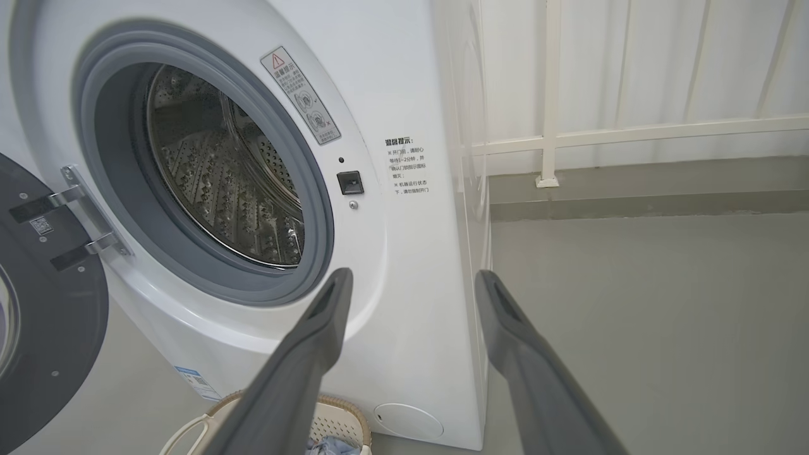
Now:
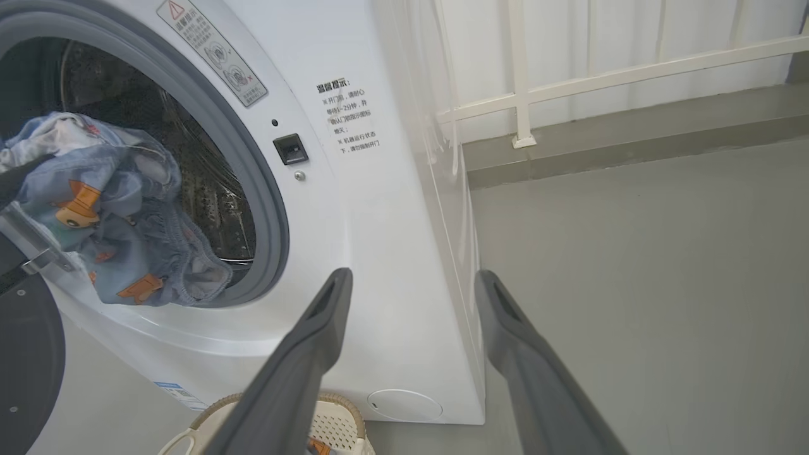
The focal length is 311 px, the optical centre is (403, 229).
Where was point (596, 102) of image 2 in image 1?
[621, 152]
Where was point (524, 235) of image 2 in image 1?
[538, 273]
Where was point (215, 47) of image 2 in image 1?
[304, 95]
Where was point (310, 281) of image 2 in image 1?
hidden
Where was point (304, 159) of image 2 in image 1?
[360, 192]
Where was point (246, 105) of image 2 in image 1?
[320, 143]
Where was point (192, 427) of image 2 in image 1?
[208, 413]
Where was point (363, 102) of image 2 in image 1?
[420, 157]
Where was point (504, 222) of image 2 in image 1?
[519, 258]
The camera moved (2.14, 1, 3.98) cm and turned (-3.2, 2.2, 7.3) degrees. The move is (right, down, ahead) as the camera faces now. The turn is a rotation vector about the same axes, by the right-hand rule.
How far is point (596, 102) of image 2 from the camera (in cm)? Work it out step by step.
In image 1: (621, 152)
Lens distortion: small
Corrected for the turn = (621, 152) rotated by (3.2, -2.2, -7.3) degrees = (595, 109)
Shift in y = 109 - 102 = 7 px, too small to triangulate
Estimated depth ≈ 99.7 cm
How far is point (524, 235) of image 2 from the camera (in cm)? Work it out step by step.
In image 1: (538, 273)
Lens distortion: small
Corrected for the turn = (538, 273) rotated by (3.2, -2.2, -7.3) degrees = (527, 239)
Shift in y = 239 - 235 = 4 px, too small to triangulate
Estimated depth ≈ 77.4 cm
